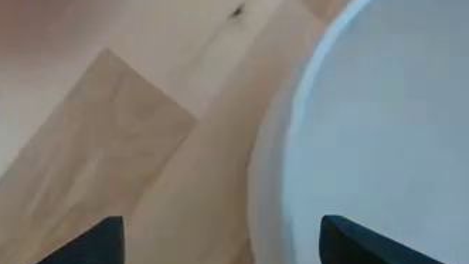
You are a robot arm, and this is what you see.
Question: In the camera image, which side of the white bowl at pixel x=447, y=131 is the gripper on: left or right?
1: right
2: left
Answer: 2

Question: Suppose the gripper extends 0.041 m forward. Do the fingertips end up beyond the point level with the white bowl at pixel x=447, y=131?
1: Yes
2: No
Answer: 2

